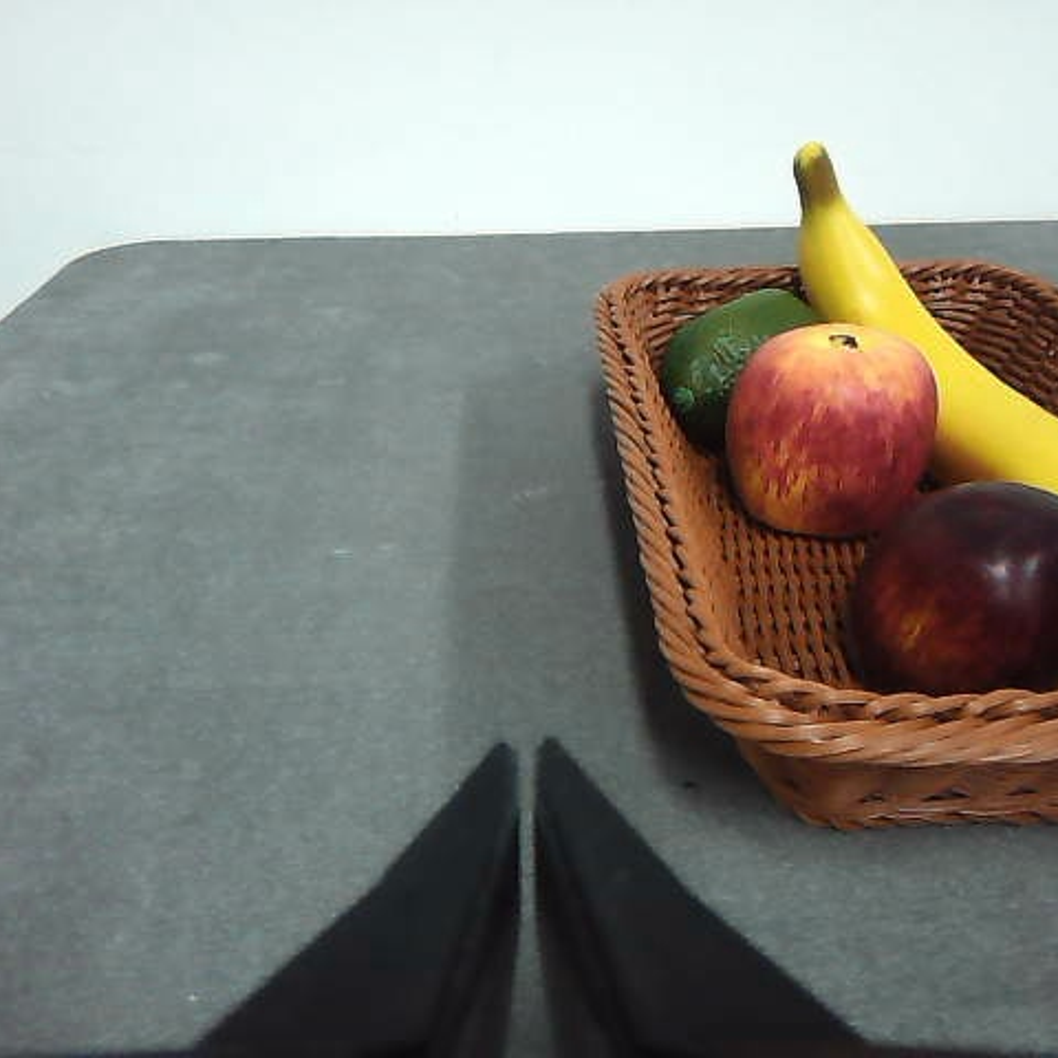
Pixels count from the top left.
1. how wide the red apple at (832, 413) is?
Around 6.6 cm
